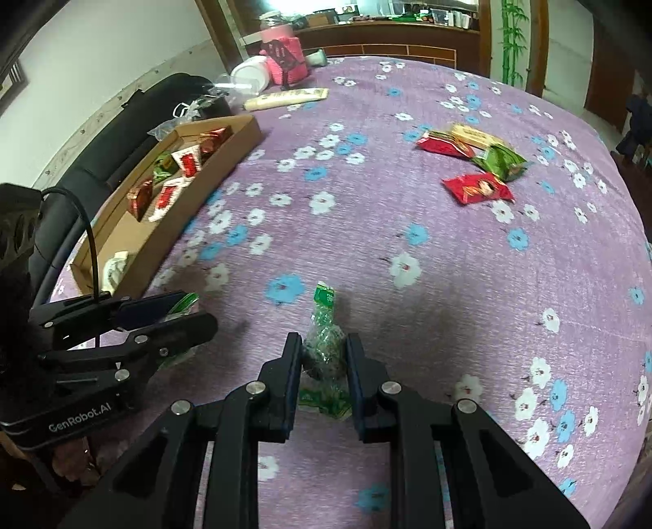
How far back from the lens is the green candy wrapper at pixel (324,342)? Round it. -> 11 cm
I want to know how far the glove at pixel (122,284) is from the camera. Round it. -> not in view
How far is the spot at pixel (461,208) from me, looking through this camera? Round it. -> 18 cm
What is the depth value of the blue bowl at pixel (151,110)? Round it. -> not visible
